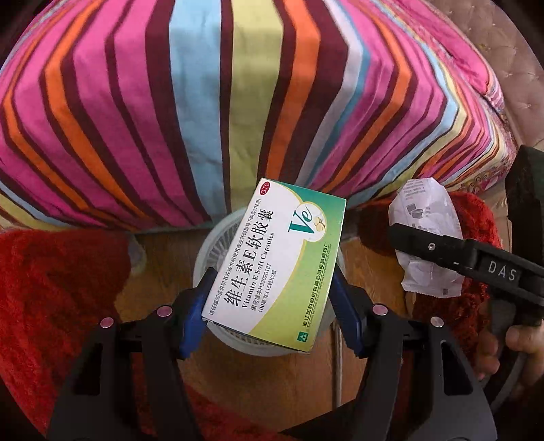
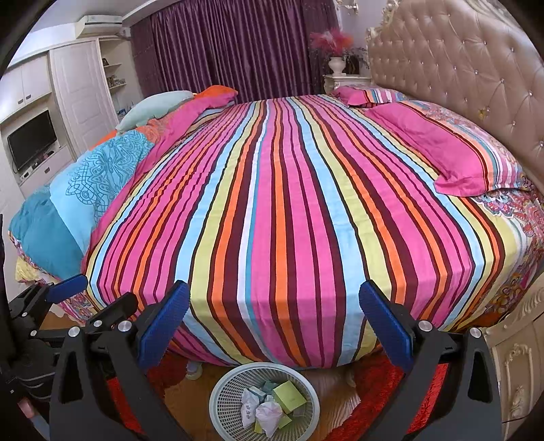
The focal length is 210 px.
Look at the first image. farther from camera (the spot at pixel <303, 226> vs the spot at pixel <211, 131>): the spot at pixel <211, 131>
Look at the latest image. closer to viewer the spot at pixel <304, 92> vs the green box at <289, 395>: the green box at <289, 395>
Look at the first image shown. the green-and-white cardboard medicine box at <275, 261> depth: 9.2cm
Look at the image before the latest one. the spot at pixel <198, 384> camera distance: 42.5cm
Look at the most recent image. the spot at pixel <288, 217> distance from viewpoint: 37.3cm
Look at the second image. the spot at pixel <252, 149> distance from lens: 62.8cm
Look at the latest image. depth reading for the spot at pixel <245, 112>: 112.0cm
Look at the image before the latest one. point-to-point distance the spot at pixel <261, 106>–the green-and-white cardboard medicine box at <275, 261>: 10.9cm
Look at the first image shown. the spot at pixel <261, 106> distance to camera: 13.4cm
